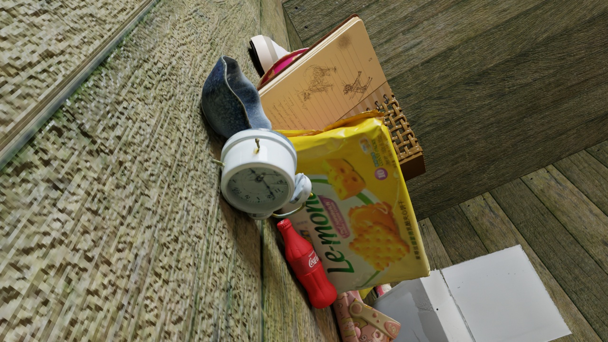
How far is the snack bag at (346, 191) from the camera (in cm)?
56.3
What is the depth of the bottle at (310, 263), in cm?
54.5
